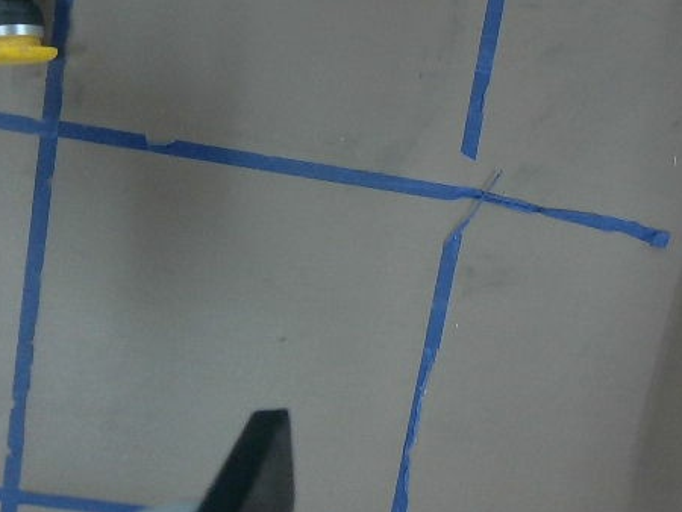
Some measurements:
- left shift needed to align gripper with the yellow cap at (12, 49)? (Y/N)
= Y
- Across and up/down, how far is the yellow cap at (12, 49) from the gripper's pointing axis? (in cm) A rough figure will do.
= left by 24 / up by 10
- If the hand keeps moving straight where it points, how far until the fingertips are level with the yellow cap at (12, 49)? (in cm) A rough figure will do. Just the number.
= 22
